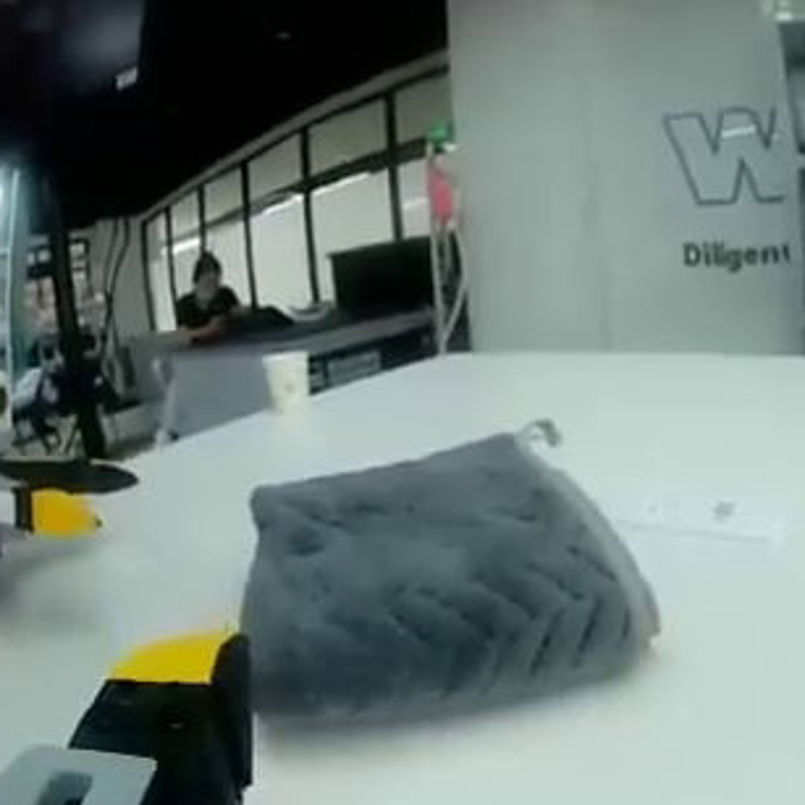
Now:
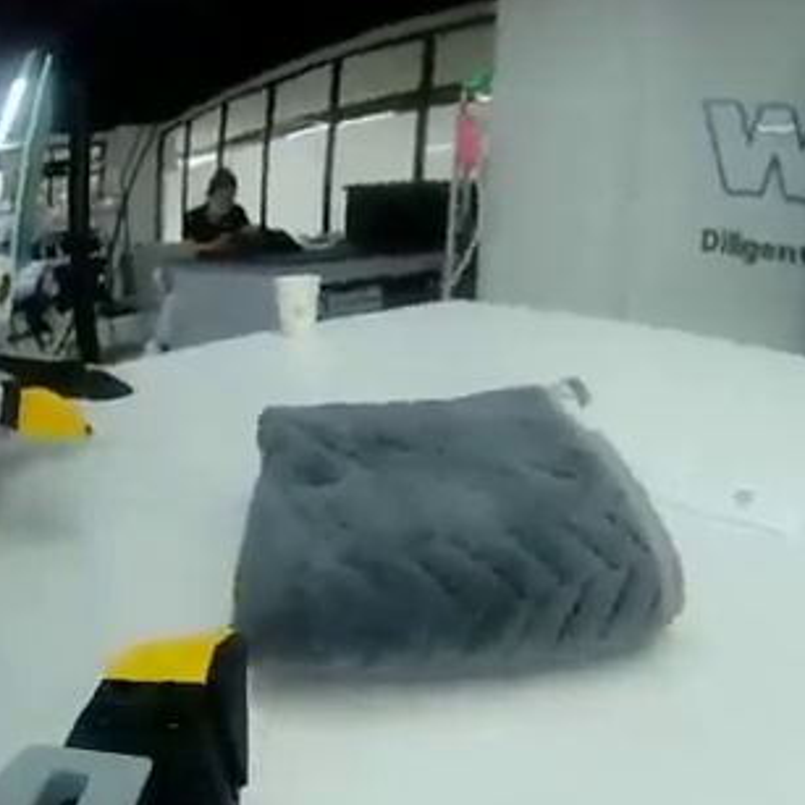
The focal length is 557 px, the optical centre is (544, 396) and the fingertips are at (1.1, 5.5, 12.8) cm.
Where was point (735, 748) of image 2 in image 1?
[716, 759]
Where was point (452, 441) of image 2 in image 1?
[423, 500]
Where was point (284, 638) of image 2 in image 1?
[279, 694]
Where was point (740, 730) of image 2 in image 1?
[721, 741]
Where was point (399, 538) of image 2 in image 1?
[378, 594]
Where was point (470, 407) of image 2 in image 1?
[443, 463]
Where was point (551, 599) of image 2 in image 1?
[522, 635]
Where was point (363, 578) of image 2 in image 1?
[347, 635]
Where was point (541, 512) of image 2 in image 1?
[504, 556]
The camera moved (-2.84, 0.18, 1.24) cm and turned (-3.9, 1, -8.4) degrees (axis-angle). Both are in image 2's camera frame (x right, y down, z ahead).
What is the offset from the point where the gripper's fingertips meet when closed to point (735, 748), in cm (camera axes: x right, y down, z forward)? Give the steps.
In image 1: (716, 759)
Lens distortion: too large to triangulate
Depth ≈ 16.5 cm
Right of the camera ≈ 7.0 cm
Down from the camera ≈ 12.9 cm
Offset = (right, down, depth) − fingertips = (7.0, 12.9, 16.5) − (1.1, 5.5, 12.8) = (5.9, 7.4, 3.7) cm
Between the fingers? no
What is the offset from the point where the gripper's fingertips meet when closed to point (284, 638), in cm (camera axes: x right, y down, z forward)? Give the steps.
In image 1: (279, 694)
Lens distortion: too large to triangulate
Depth ≈ 16.9 cm
Right of the camera ≈ -9.3 cm
Down from the camera ≈ 8.6 cm
Offset = (right, down, depth) − fingertips = (-9.3, 8.6, 16.9) − (1.1, 5.5, 12.8) = (-10.4, 3.1, 4.1) cm
Between the fingers? no
